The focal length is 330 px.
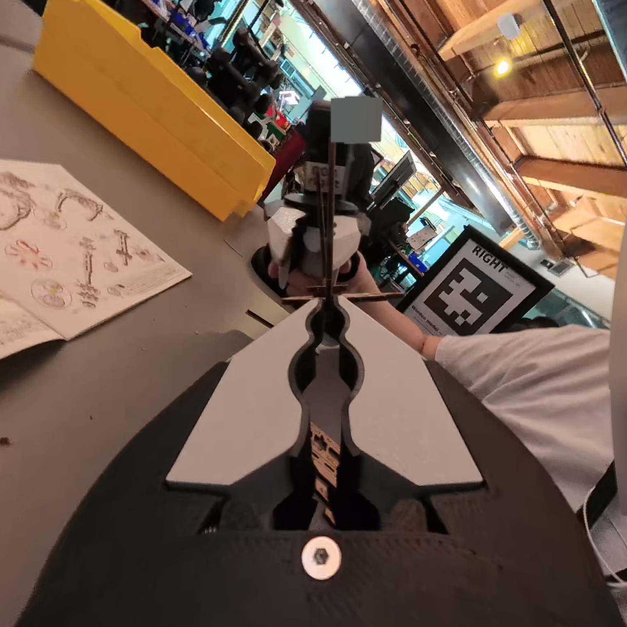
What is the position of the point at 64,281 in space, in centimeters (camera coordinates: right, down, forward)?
(-15.3, -1.9, 21.6)

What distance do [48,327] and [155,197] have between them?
0.882 feet

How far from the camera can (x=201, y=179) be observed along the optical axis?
47.5cm

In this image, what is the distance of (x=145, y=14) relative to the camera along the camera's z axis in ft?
12.38

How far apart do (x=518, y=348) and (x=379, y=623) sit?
465mm

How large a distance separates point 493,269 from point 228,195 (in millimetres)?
630

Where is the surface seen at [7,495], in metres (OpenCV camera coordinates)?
(-0.112, 0.068, 0.125)

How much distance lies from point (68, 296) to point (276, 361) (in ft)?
0.59

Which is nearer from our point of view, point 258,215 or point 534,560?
point 534,560

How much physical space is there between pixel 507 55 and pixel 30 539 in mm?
6247

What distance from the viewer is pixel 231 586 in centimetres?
4.6

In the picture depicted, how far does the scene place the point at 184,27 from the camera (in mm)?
4106

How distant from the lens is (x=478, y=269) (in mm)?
796

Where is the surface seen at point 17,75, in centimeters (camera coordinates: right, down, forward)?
(-31.3, -25.3, 38.7)

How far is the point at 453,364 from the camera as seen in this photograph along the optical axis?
18.36 inches

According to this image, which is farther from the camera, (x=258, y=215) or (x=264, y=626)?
(x=258, y=215)

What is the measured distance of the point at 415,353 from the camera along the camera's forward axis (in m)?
0.10

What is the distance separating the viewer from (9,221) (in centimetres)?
22.3

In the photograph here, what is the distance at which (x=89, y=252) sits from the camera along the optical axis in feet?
0.84

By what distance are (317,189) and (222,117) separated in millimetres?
393
